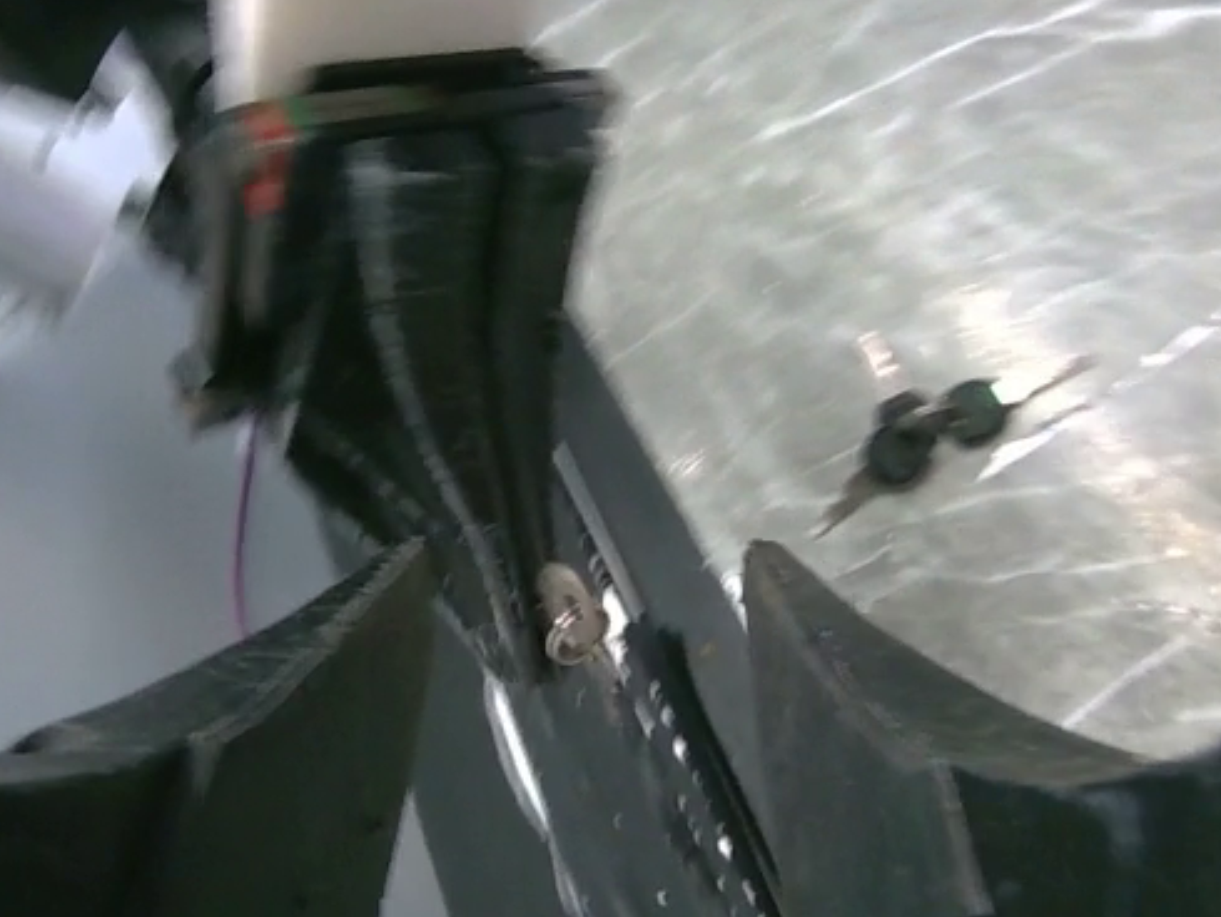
**Question:** Determine the physical width of the held key.
**Answer:** 0.013 m

**Question:** What's your best estimate of how long the held key is?
**Answer:** 0.022 m

